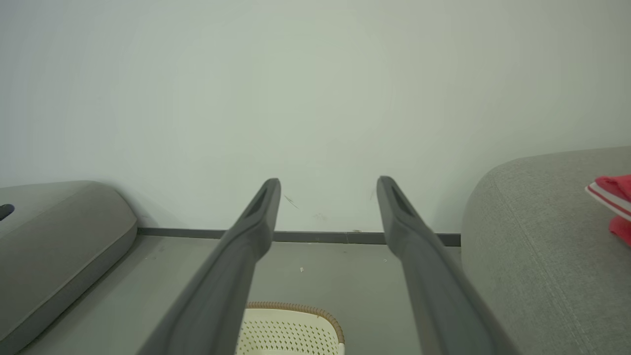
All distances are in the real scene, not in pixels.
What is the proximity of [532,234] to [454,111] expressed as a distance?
289 millimetres

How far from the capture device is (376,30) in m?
0.446

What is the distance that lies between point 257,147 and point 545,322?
629 mm

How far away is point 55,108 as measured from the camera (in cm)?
77.8

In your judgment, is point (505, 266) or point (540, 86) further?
point (540, 86)

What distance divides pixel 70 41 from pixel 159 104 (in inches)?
11.68

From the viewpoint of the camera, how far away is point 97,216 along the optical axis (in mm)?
799

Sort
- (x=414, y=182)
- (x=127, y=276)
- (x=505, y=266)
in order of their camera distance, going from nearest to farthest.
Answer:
(x=505, y=266) < (x=414, y=182) < (x=127, y=276)

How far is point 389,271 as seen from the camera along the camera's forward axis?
0.654 meters

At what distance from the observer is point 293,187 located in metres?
0.712

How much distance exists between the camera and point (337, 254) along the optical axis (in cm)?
74.6

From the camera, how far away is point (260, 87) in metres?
0.572

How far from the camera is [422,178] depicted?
0.584m

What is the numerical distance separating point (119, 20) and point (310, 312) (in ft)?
2.613

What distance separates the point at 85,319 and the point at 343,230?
2.852ft

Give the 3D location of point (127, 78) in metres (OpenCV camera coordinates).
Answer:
(-0.523, -0.268, 0.651)

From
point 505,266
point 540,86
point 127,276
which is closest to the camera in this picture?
point 505,266

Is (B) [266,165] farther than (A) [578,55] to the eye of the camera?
Yes

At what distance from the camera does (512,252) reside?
284 millimetres

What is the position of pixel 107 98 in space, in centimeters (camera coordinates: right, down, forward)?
(-62.9, -22.9, 70.4)

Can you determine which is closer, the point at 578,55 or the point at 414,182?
the point at 578,55

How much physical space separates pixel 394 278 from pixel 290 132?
1.532 ft

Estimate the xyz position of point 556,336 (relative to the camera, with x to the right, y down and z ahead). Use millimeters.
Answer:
(211, 142, 199)
